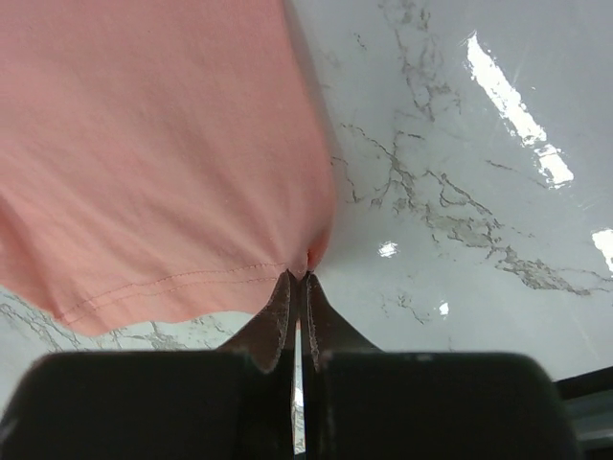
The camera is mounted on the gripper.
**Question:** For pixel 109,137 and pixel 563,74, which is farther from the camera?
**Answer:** Pixel 109,137.

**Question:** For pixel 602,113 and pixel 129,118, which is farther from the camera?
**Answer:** Pixel 129,118.

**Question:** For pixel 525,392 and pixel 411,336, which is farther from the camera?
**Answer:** Pixel 411,336.

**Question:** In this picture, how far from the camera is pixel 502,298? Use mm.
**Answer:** 145 mm.

